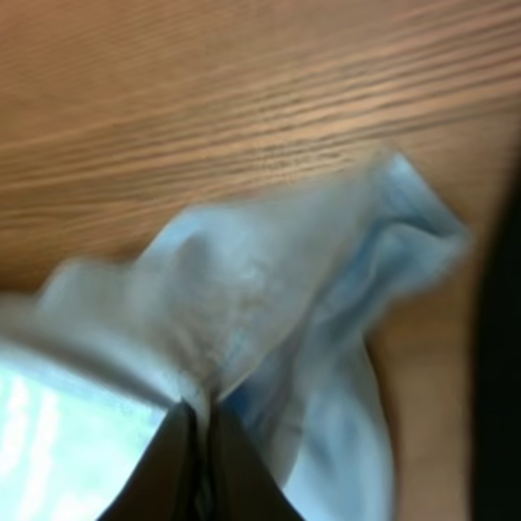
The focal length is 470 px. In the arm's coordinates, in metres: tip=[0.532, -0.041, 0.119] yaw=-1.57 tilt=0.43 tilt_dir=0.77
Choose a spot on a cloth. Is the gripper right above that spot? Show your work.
Cloth: at (255, 284)
Going straight down, the gripper lands at: (283, 310)
Error right in the image ≈ -0.013 m
Error up in the image ≈ 0.011 m
Image right, in the arm's axes = (cos(yaw), sin(yaw)) = (cos(-1.57), sin(-1.57)) = (0.001, -1.000)
Image up, in the arm's axes = (-sin(yaw), cos(yaw)) = (1.000, 0.001)
Move = error right · image right + error up · image up = -0.013 · (0.001, -1.000) + 0.011 · (1.000, 0.001) = (0.011, 0.013) m
Goal = tip + move = (0.532, -0.041) + (0.011, 0.013) = (0.543, -0.028) m
Distance to move = √(0.011² + 0.013²) = 0.017 m
Lined up (within 0.02 m)? 0.017 < 0.02, so yes
